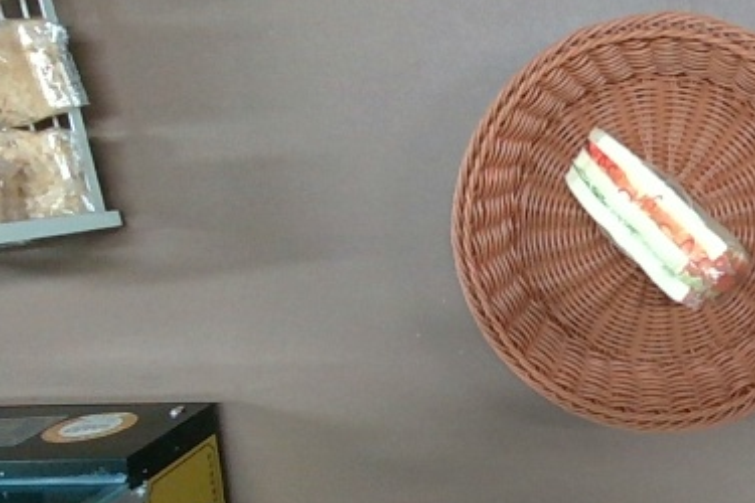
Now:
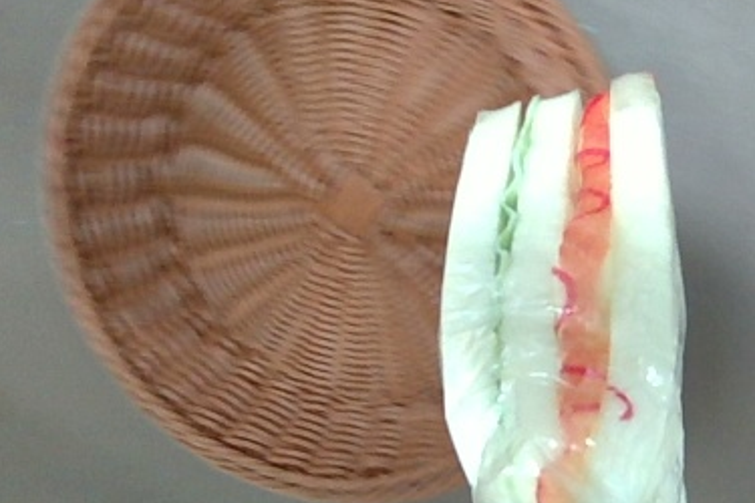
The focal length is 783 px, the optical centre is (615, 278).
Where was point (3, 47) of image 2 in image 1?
[372, 220]
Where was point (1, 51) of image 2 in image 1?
[371, 223]
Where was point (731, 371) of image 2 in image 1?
out of view
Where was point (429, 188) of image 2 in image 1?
[702, 192]
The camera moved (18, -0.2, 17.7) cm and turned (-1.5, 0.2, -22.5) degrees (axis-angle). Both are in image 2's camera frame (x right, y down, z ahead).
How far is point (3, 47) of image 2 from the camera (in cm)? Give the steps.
Same point in image 1: (372, 220)
Lens distortion: small
With the camera's turn undone = (372, 220) rotated by (1.5, -0.2, 22.5) degrees = (413, 110)
Disparity in x = 413 - 3 = 410 px
Pixels from centre = 413 - 615 = -202 px
Depth = (focal length * move right - pixels from centre * move ahead) / disparity = (783 * 18 - (-202) * 17.7) / 410 = (14094 - (-3575.4)) / 410 = 17669.4 / 410 = 43.1 cm
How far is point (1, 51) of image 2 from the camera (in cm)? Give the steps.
Same point in image 1: (371, 223)
Lens distortion: small
With the camera's turn undone = (371, 223) rotated by (1.5, -0.2, 22.5) degrees = (411, 113)
Disparity in x = 411 - 1 = 410 px
Pixels from centre = 411 - 615 = -204 px
Depth = (focal length * move right - pixels from centre * move ahead) / disparity = (783 * 18 - (-204) * 17.7) / 410 = (14094 - (-3610.8)) / 410 = 17704.8 / 410 = 43.2 cm
